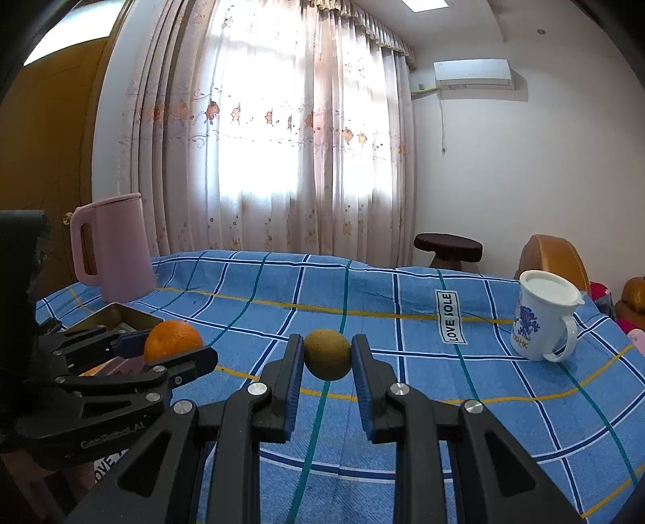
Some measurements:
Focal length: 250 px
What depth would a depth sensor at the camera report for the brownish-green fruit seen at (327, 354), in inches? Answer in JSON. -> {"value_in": 4.7}
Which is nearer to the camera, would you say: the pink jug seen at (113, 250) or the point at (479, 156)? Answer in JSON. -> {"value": "pink jug seen at (113, 250)"}
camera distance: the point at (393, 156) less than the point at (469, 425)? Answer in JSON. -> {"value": false}
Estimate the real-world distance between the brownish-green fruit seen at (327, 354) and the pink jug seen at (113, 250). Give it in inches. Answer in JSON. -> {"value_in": 19.4}
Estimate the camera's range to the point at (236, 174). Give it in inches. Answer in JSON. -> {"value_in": 44.2}
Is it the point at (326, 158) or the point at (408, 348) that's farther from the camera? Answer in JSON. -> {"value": "point at (326, 158)"}
